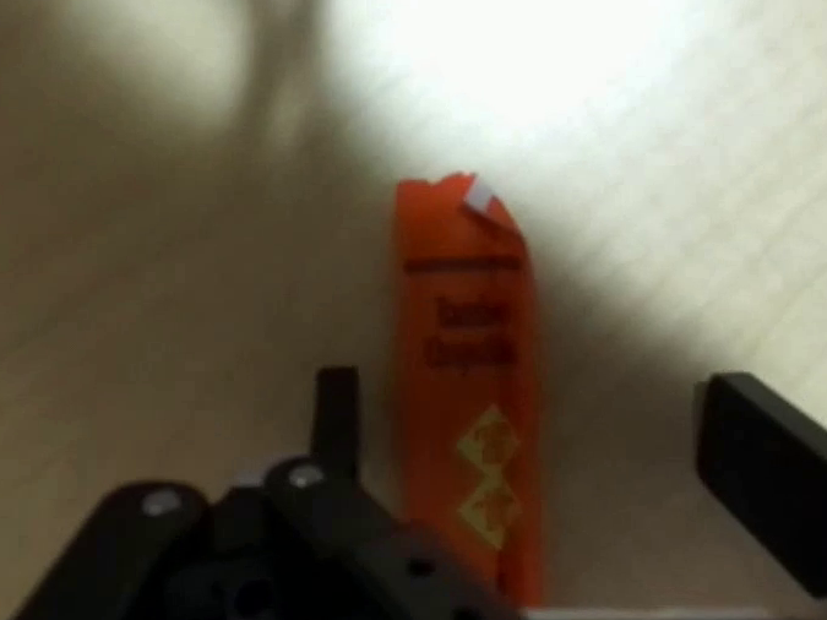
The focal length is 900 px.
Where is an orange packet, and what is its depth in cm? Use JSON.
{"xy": [466, 425], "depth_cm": 16.6}
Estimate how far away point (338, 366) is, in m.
0.17
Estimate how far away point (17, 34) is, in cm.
16.7
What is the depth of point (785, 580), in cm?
17.0
